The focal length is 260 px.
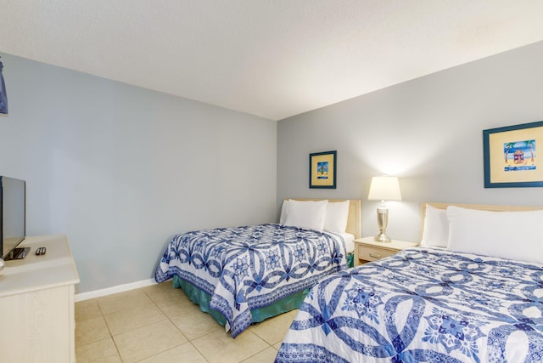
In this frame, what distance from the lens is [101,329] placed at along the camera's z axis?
227 cm

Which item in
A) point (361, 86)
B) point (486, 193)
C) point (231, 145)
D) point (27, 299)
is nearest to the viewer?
point (27, 299)

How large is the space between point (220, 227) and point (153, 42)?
2.52 m

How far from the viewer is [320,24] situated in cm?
201

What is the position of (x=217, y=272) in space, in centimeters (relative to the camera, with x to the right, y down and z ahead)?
(-48, 81, 234)

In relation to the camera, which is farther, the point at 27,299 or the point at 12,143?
the point at 12,143

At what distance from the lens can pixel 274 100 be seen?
3684 millimetres

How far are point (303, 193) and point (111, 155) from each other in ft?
8.91

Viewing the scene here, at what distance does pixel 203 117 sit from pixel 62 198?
1930mm

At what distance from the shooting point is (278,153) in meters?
4.70

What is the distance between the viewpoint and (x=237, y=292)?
213 centimetres

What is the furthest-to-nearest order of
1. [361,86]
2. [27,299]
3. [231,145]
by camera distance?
[231,145], [361,86], [27,299]

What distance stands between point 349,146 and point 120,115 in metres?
2.93

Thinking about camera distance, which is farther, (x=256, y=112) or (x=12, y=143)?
(x=256, y=112)

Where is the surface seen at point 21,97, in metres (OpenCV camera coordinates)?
(-2.44, -0.82, 2.55)

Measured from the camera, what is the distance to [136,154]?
10.5 feet

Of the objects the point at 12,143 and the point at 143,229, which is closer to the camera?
the point at 12,143

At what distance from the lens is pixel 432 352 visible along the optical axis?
3.50 ft

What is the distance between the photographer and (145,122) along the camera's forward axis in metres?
3.27

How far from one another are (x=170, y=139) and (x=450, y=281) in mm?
3271

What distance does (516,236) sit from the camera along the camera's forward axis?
1.99 metres

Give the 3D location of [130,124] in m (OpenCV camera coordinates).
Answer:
(-1.71, -0.69, 3.15)

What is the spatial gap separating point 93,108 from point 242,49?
1846 millimetres
